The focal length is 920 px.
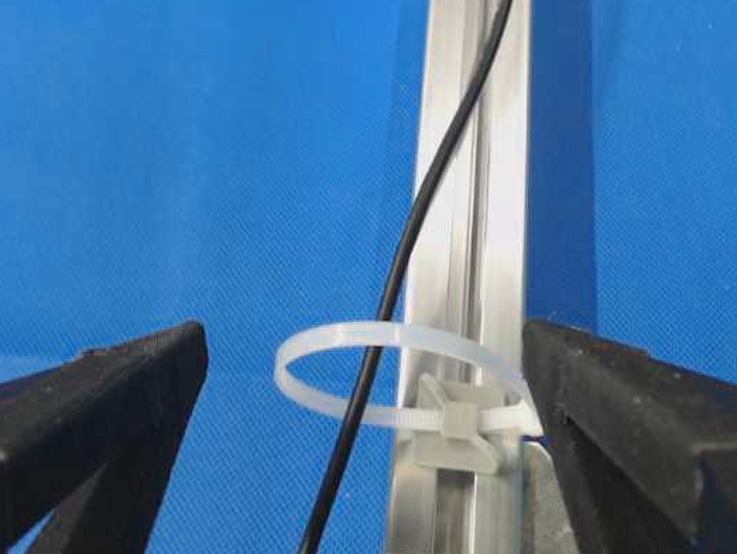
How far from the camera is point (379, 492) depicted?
0.232 meters

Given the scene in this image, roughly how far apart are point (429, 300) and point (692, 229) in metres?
0.089

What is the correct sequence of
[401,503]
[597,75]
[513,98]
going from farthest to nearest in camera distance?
[597,75] → [513,98] → [401,503]

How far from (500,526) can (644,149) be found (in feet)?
0.439

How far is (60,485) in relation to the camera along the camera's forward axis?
0.317 feet

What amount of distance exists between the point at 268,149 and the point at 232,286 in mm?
48

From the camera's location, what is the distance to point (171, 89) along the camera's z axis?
294 millimetres

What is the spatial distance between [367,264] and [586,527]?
0.472ft

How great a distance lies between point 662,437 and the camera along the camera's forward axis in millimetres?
94

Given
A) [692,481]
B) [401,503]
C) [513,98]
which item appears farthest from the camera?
[513,98]

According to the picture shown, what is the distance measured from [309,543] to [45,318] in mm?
99

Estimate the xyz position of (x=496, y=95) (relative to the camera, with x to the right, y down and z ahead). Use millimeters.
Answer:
(36, -51, 258)

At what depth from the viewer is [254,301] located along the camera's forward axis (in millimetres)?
258

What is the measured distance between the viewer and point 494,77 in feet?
0.856

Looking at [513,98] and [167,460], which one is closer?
[167,460]

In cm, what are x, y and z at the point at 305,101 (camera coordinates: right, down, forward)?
(-2.0, -5.5, 29.1)

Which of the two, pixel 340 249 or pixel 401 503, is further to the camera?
pixel 340 249

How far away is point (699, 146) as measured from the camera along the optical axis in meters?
0.278

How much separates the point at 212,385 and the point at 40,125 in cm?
10.6

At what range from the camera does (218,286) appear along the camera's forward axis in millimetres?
261

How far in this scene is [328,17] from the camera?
307mm

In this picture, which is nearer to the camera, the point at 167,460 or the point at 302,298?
the point at 167,460

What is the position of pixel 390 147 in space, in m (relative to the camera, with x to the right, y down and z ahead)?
(0.007, -0.040, 0.283)
